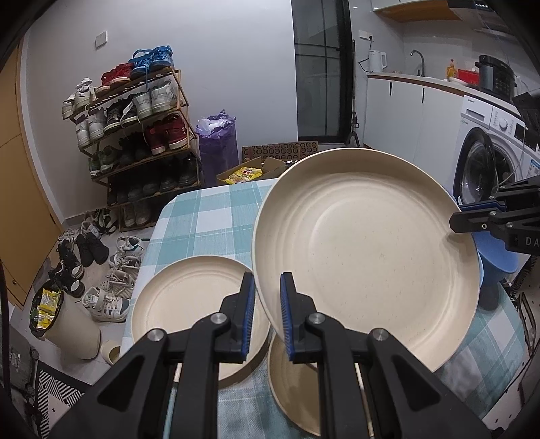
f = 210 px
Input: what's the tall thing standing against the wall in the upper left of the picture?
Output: a shoe rack
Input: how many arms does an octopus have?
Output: an octopus has eight arms.
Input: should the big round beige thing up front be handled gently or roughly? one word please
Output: gently
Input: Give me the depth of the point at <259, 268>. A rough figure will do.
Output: ~126 mm
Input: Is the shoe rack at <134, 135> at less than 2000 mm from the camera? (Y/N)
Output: Y
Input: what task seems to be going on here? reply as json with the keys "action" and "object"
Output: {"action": "moving", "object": "plate"}
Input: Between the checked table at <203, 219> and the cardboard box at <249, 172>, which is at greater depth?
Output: the cardboard box
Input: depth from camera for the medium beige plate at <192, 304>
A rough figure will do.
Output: ~268 mm
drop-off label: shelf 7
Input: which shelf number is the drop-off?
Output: the drop-off is shelf 7.
